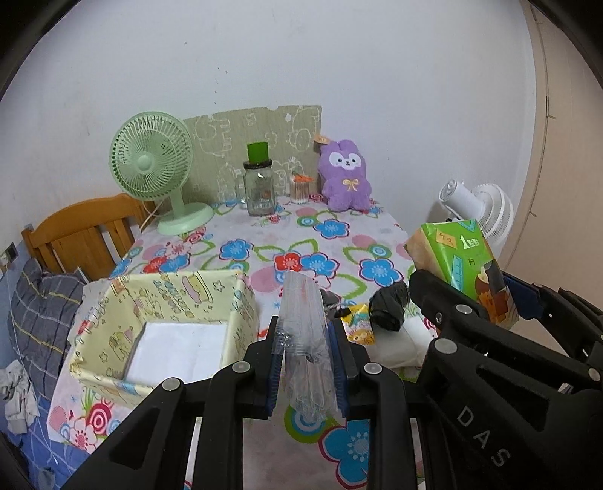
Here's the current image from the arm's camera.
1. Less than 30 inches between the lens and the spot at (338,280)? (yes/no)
yes
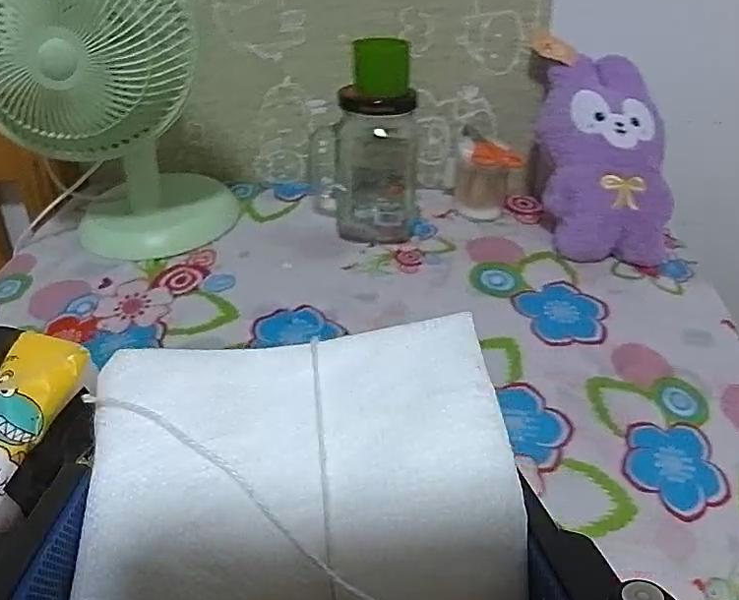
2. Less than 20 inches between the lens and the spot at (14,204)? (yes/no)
no
